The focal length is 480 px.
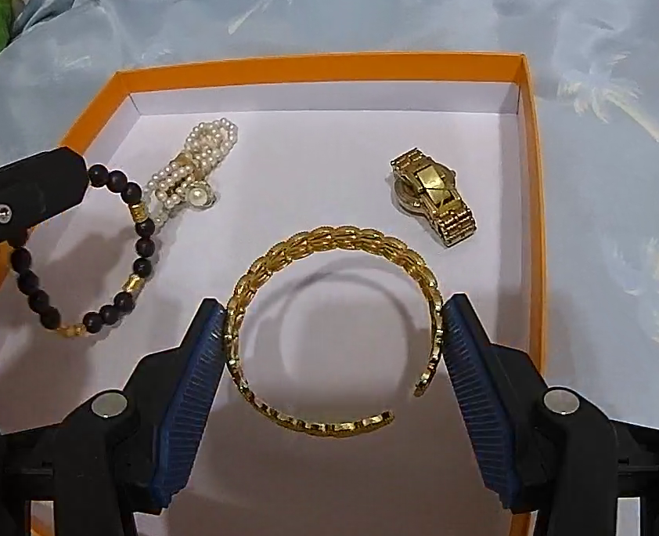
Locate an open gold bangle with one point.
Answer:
(333, 239)

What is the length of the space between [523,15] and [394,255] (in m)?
0.147

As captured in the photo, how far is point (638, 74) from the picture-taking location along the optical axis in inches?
6.75

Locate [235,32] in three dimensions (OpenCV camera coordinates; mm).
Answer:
(-56, -137, 259)

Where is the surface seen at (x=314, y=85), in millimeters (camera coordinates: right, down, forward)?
(-7, -81, 207)

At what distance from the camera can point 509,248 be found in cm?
15.8

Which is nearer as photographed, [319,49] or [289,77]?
[289,77]

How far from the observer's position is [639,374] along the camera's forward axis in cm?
12.5

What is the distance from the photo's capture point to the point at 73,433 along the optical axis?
7.2 centimetres

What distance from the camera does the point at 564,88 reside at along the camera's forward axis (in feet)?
0.616

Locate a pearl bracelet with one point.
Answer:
(196, 153)

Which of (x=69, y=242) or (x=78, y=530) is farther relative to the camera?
(x=69, y=242)

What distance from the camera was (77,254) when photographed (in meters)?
0.201

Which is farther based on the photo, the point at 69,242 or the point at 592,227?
the point at 69,242

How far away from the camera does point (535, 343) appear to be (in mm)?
118

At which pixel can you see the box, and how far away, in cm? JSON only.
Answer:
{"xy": [325, 67], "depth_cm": 19.8}

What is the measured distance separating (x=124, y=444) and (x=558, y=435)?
7.4cm

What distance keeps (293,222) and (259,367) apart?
5.9 centimetres

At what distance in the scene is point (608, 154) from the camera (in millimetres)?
168

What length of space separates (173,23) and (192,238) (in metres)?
0.179

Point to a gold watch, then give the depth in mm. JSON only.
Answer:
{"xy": [430, 192], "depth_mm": 164}
